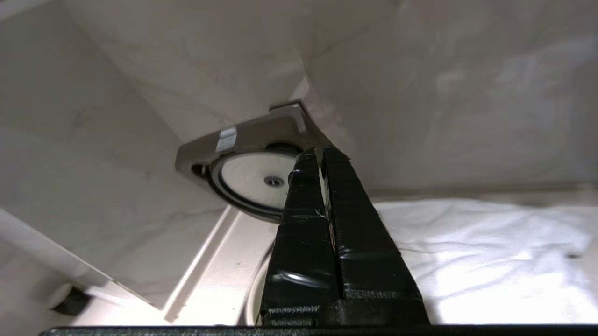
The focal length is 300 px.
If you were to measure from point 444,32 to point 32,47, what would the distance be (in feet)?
2.636

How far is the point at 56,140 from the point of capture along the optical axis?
0.663 meters

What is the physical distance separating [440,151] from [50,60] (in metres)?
0.860

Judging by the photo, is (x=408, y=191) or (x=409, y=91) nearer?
(x=409, y=91)

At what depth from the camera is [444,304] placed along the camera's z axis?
1.652ft

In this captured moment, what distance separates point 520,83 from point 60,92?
89.8 cm

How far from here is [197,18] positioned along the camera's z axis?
0.572m

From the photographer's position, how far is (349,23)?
476 millimetres

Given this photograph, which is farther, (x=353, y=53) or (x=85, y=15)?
(x=85, y=15)

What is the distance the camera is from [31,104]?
0.628m

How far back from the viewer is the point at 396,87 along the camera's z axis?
1.749 ft

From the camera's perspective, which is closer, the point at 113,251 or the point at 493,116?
the point at 493,116

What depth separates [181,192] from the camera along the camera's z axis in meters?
0.916

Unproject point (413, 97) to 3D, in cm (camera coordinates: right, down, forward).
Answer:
(20.1, -12.6, 53.6)

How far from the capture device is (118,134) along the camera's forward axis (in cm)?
77.1

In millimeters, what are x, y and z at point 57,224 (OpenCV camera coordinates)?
(-533, 124, 656)

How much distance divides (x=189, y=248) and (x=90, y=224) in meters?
0.288

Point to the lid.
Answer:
[243, 178]
